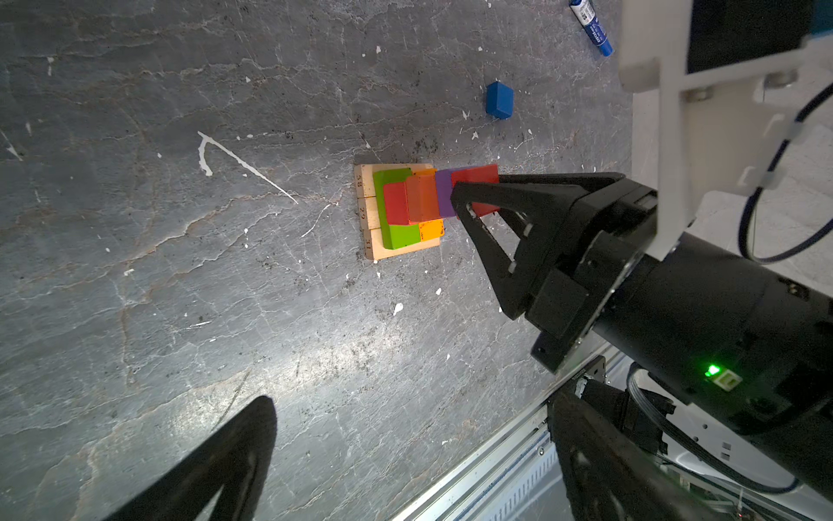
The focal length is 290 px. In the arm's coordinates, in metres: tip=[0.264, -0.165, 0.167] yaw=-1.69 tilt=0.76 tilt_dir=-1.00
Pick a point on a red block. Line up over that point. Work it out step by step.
Red block: at (395, 190)
Going straight down, the gripper lands at: (290, 315)
Offset right in the image: about 0.062 m
Offset up in the image: about 0.088 m
Image right, in the arm's axes = (cos(yaw), sin(yaw)) = (cos(-1.69), sin(-1.69)) = (-0.119, -0.993)
Image up, in the arm's axes = (-sin(yaw), cos(yaw)) = (0.993, -0.119)
Move = offset right * image right + offset up * image up = 0.062 * (-0.119, -0.993) + 0.088 * (0.993, -0.119) = (0.080, -0.072) m
New position = tip + move = (0.264, -0.165) + (0.080, -0.072) = (0.344, -0.237) m
Distance to move = sqrt(0.080^2 + (-0.072)^2) = 0.108 m
Lined up before the move (within 0.02 m)? 0.108 >= 0.02, so no
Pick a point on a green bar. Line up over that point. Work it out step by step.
Green bar: at (397, 235)
Going straight down, the gripper lands at: (290, 315)
Offset right in the image: about 0.076 m
Offset up in the image: about 0.057 m
Image right, in the arm's axes = (cos(yaw), sin(yaw)) = (cos(-1.69), sin(-1.69)) = (-0.119, -0.993)
Image up, in the arm's axes = (-sin(yaw), cos(yaw)) = (0.993, -0.119)
Move = offset right * image right + offset up * image up = 0.076 * (-0.119, -0.993) + 0.057 * (0.993, -0.119) = (0.048, -0.082) m
New position = tip + move = (0.264, -0.165) + (0.048, -0.082) = (0.312, -0.247) m
Distance to move = sqrt(0.048^2 + (-0.082)^2) = 0.095 m
Lined up before the move (within 0.02 m)? 0.095 >= 0.02, so no
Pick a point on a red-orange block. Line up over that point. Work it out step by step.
Red-orange block: at (421, 185)
Going straight down, the gripper lands at: (290, 315)
Offset right in the image: about 0.064 m
Offset up in the image: about 0.087 m
Image right, in the arm's axes = (cos(yaw), sin(yaw)) = (cos(-1.69), sin(-1.69)) = (-0.119, -0.993)
Image up, in the arm's axes = (-sin(yaw), cos(yaw)) = (0.993, -0.119)
Move = offset right * image right + offset up * image up = 0.064 * (-0.119, -0.993) + 0.087 * (0.993, -0.119) = (0.079, -0.074) m
New position = tip + move = (0.264, -0.165) + (0.079, -0.074) = (0.343, -0.239) m
Distance to move = sqrt(0.079^2 + (-0.074)^2) = 0.108 m
Lined up before the move (within 0.02 m)? 0.108 >= 0.02, so no
